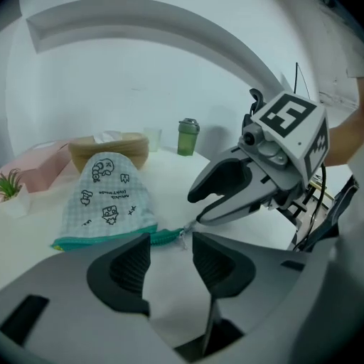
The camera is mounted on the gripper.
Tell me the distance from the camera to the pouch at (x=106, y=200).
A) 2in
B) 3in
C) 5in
C)
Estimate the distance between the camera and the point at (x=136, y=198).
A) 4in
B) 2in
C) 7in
C)
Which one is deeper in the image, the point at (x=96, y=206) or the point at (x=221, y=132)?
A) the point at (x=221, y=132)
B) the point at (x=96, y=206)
A)
